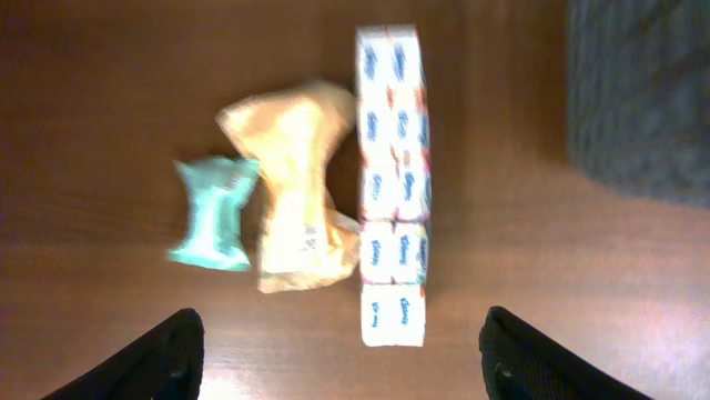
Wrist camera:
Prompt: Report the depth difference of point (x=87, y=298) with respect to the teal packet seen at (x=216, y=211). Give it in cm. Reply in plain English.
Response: About 7.0 cm further away.

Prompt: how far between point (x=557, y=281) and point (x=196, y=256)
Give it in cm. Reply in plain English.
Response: Best guess: 37.9 cm.

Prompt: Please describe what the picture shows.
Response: A slightly blurred view from a gripper shows a small teal packet, a tan packet and a long white pack with blue markings side by side on a brown surface, with a dark object at the upper right.

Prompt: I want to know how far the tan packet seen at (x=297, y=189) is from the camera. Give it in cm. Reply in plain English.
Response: That's 37.3 cm.

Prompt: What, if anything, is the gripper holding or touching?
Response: Nothing; the gripper is empty.

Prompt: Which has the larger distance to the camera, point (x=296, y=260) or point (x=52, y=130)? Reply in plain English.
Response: My answer is point (x=52, y=130).

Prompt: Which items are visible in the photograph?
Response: A teal packet, a tan packet, a long white printed pack, a dark container-like object, and two black gripper fingers.

